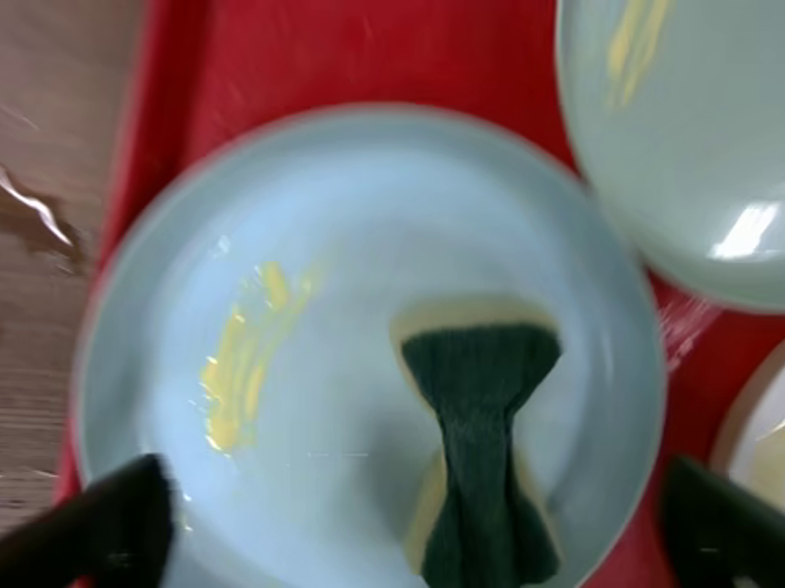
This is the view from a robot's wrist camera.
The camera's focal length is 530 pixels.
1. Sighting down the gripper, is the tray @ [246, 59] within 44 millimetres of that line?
no
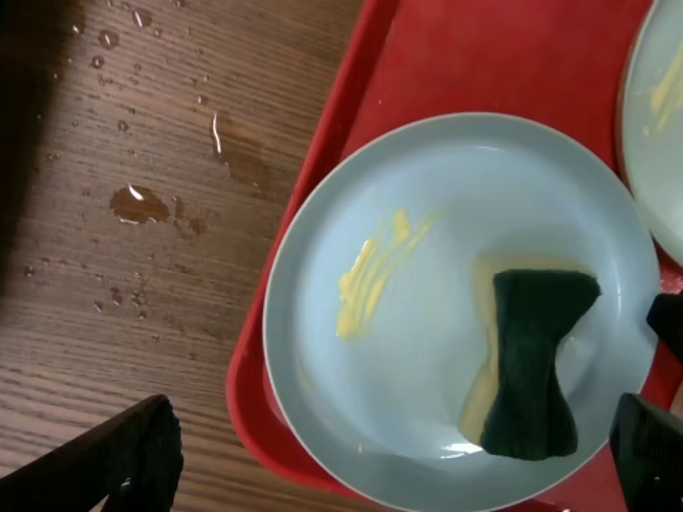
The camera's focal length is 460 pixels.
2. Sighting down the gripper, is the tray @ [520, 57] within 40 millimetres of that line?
no
